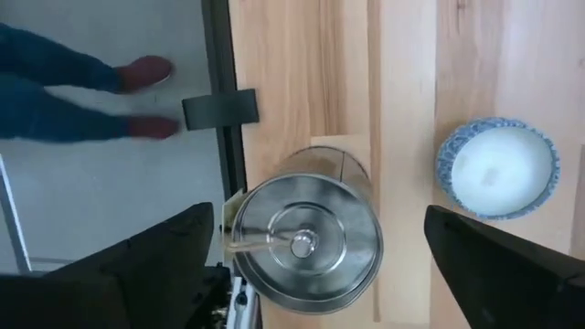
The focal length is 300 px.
- What translation, sideways and vertical only, points the jaws at the silver-lidded tin at (x=306, y=242)?
Options: left 0.3 centimeters, then up 3.4 centimeters | left 0.3 centimeters, then down 3.4 centimeters
- left 0.3 centimeters, then down 3.4 centimeters
- Let me know the depth of the blue-patterned white candle at (x=499, y=169).
Options: 18.1 centimeters | 9.5 centimeters
- 18.1 centimeters
- Would the gripper still be short of the silver-lidded tin at (x=306, y=242) after advancing 5 centimeters in the direction it points?
Options: No | Yes
- No
